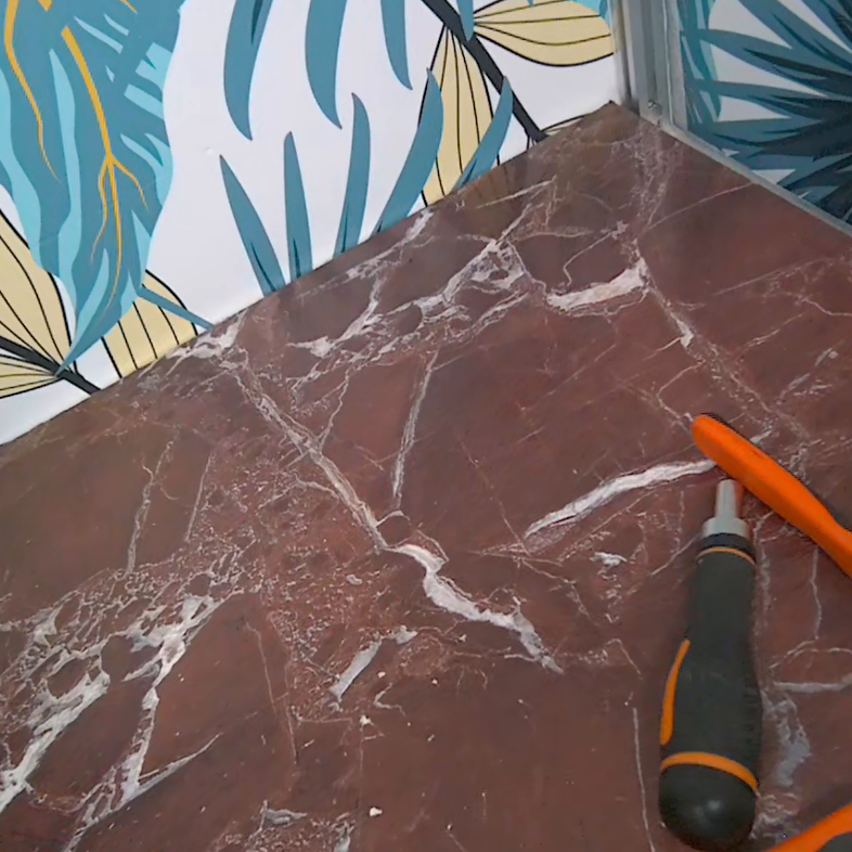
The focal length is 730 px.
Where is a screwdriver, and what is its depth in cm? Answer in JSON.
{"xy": [710, 705], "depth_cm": 26.5}
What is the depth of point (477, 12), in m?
0.563
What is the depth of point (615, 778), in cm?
29.4
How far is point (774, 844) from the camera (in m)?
0.263
